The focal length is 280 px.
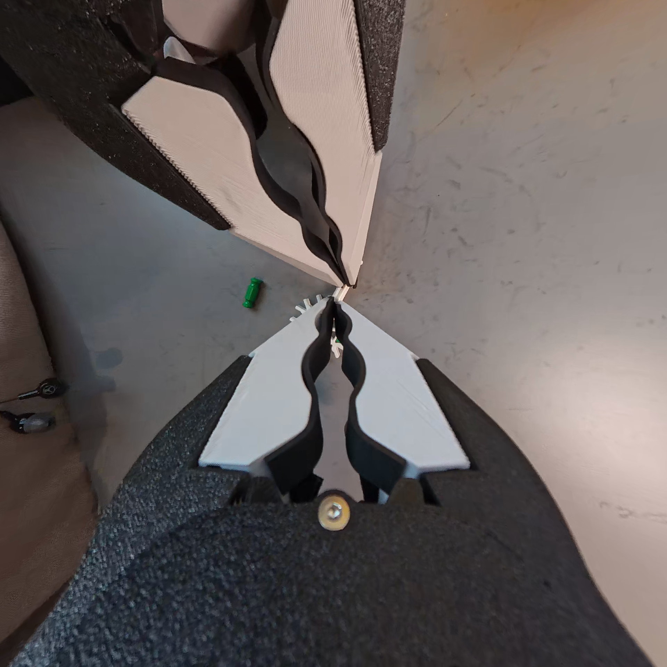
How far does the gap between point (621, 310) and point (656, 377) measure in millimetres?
39

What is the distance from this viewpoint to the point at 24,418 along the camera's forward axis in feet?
0.540

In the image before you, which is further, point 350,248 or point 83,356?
point 83,356

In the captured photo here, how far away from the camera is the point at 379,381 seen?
0.285ft

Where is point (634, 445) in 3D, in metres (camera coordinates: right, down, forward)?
(0.160, 0.059, 0.149)

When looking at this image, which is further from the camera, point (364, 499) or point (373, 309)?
point (364, 499)

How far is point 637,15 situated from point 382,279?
0.149 m

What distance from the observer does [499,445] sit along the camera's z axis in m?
0.068

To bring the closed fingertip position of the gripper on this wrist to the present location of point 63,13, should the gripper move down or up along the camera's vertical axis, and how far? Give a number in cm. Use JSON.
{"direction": "up", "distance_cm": 5.0}

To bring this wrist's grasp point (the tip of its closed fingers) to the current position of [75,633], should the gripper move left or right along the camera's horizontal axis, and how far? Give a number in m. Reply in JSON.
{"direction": "left", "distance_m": 0.037}

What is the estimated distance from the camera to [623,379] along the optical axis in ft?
0.472

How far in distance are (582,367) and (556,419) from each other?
0.103 ft

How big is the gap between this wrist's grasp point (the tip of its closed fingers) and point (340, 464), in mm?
102

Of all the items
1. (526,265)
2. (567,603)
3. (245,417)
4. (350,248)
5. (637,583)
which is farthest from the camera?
(637,583)

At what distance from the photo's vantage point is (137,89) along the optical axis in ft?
0.223

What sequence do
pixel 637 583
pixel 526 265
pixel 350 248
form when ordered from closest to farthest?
pixel 350 248 → pixel 526 265 → pixel 637 583

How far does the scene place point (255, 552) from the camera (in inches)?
1.84

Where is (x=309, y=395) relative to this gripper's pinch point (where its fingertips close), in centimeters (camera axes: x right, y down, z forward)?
(-0.7, 3.3, -7.1)

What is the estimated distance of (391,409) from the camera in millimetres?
77

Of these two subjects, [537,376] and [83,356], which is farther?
[83,356]

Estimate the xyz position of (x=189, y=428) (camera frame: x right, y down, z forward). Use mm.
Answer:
(-37, 24, 72)

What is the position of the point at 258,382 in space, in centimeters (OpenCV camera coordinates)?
(-2.3, 1.5, 8.6)

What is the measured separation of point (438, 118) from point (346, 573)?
0.578ft

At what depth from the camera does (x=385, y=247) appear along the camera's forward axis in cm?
15.1

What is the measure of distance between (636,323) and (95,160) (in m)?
0.309

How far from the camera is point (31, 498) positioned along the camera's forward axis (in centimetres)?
16.4

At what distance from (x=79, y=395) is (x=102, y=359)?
3.7cm
